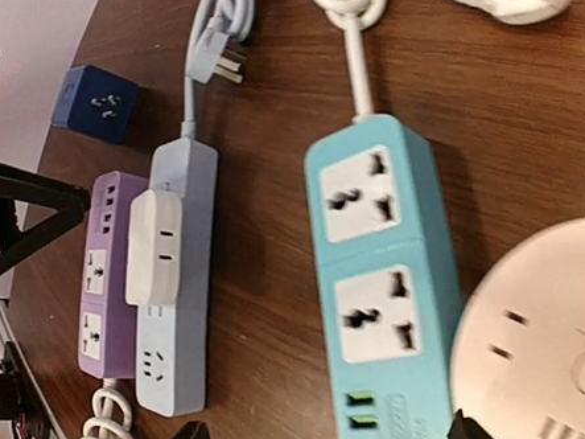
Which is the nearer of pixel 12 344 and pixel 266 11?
pixel 266 11

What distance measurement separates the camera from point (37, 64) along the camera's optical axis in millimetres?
584

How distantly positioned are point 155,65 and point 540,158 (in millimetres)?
343

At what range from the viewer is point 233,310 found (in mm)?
260

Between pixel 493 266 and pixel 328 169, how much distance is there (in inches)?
3.17

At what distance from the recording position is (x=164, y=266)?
8.99 inches

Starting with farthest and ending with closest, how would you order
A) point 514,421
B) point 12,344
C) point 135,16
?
point 12,344
point 135,16
point 514,421

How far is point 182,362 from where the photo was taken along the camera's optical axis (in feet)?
0.823

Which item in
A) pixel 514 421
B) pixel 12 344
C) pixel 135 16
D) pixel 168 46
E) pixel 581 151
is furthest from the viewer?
pixel 12 344

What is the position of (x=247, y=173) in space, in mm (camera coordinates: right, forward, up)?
(-27, 272, 28)

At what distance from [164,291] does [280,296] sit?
0.203ft

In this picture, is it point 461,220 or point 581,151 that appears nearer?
point 581,151

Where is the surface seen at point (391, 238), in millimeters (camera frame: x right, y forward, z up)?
(37, 166, -7)

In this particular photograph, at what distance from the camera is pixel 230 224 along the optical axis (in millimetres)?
274

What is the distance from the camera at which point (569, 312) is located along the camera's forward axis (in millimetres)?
120

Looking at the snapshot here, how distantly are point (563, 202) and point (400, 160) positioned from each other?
0.067 meters

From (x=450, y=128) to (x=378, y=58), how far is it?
0.201ft

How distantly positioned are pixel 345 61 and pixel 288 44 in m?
0.052

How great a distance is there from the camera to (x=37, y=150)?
62.0 centimetres

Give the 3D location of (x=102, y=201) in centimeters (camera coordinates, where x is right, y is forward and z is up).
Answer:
(-15.2, 33.8, 1.3)

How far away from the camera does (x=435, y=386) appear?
0.144 metres

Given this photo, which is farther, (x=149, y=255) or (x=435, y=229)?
(x=149, y=255)

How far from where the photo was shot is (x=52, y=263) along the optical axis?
476mm
